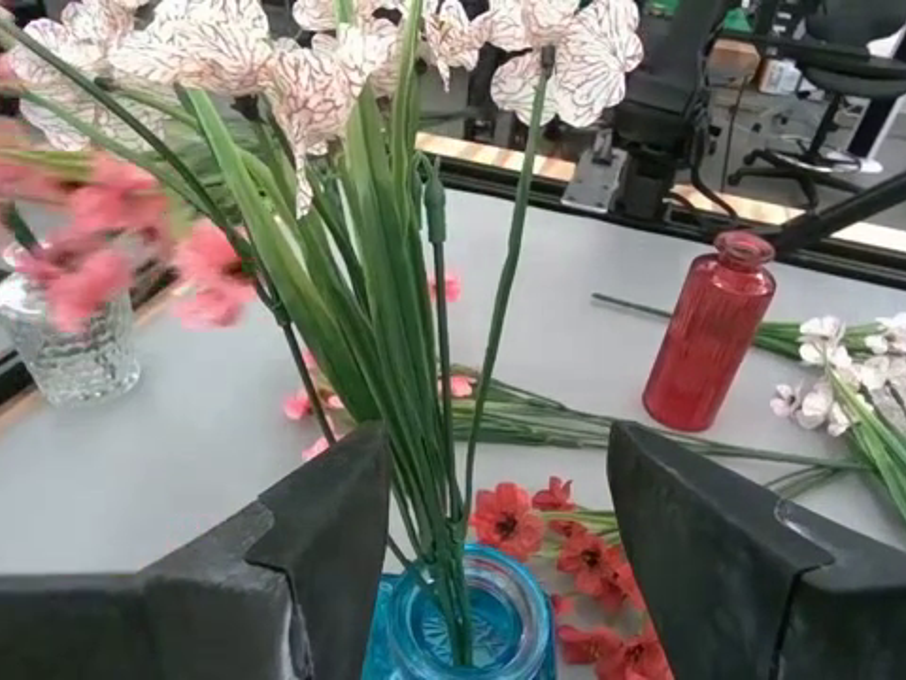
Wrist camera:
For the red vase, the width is 5.0 cm.
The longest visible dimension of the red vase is 13.6 cm.
